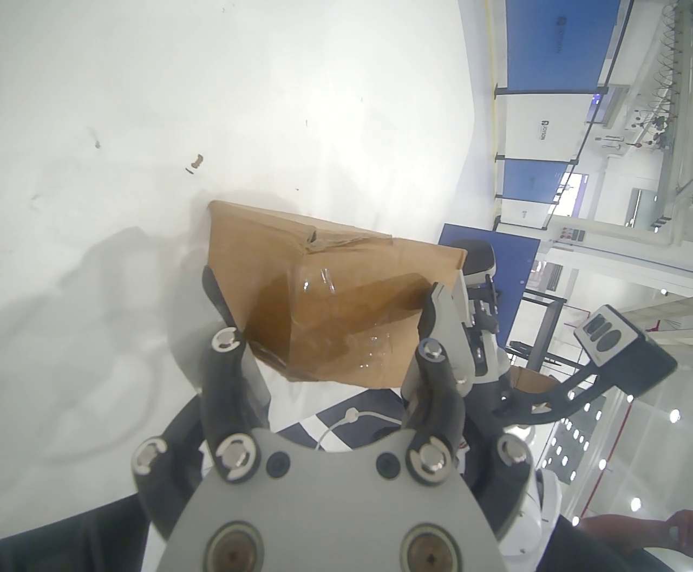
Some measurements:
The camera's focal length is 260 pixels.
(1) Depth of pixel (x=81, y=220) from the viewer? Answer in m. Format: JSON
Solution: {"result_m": 0.104}
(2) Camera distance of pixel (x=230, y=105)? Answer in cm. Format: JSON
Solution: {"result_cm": 14.0}
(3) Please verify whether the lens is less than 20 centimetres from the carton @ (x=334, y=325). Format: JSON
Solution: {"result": true}
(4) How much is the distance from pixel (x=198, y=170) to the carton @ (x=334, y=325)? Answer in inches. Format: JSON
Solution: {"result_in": 4.4}
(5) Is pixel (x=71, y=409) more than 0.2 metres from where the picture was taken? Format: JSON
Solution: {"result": false}
